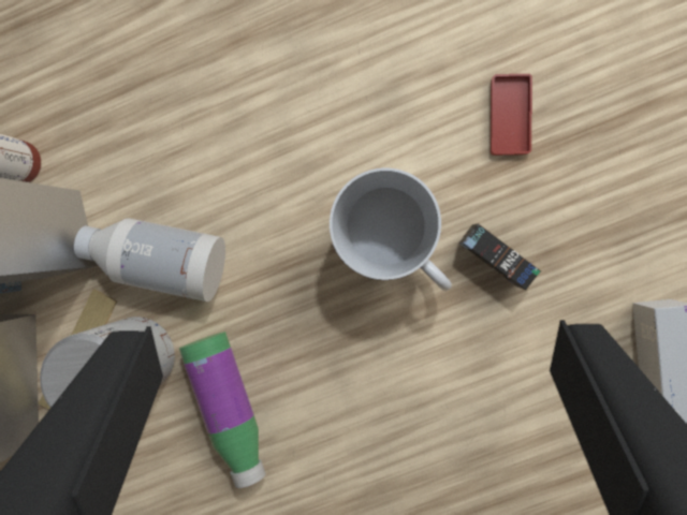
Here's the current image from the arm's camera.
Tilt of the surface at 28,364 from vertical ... 0°
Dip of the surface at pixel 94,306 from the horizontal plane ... 0°
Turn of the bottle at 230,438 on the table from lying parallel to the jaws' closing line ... 72°
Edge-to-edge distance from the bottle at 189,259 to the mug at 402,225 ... 10.9 cm
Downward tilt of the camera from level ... 85°
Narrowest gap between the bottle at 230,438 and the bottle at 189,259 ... 3.2 cm
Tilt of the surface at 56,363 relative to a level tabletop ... 0°
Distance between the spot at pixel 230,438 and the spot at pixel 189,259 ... 16.4 cm
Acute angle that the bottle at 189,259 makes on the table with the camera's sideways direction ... 11°
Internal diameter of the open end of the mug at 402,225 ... 8.2 cm
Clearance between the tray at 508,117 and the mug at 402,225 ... 7.8 cm
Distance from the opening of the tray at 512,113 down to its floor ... 0.8 cm
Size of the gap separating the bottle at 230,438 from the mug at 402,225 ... 13.8 cm
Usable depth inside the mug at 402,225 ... 9.7 cm
